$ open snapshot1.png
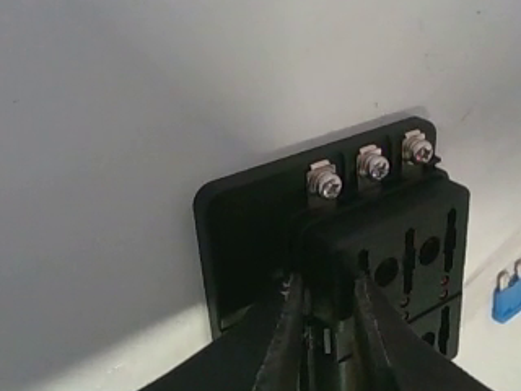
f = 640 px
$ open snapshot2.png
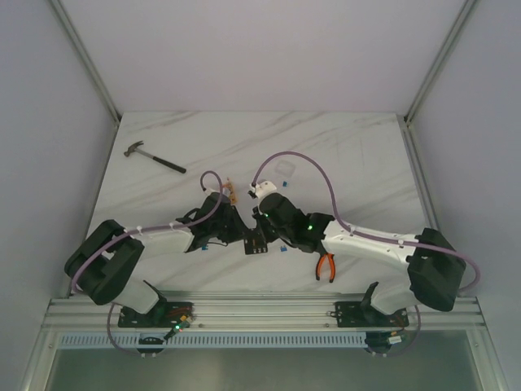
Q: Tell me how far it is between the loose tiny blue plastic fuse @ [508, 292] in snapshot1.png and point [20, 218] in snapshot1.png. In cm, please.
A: Taking depth into account, the loose tiny blue plastic fuse @ [508, 292] in snapshot1.png and point [20, 218] in snapshot1.png are 17.3 centimeters apart.
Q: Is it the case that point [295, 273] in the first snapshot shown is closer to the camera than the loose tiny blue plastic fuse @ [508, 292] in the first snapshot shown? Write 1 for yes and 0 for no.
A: 1
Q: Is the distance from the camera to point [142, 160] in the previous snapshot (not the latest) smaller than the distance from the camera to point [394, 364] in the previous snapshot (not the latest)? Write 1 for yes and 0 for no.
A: 0
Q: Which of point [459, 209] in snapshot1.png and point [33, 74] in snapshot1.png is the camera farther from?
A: Measured from the camera, the farther of point [459, 209] in snapshot1.png and point [33, 74] in snapshot1.png is point [459, 209] in snapshot1.png.
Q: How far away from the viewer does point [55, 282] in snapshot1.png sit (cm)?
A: The range from the camera to point [55, 282] in snapshot1.png is 12.9 centimeters.
